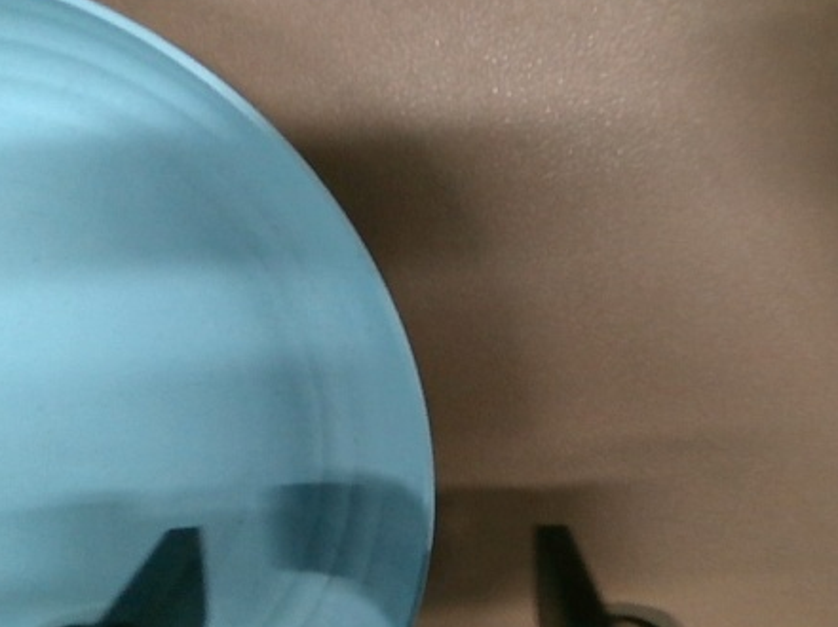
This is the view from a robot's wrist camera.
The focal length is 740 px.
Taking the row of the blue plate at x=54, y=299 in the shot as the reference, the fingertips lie below it.
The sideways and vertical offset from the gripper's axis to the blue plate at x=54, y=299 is 68mm to the left and 56mm up.
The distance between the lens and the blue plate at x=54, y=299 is 158mm.
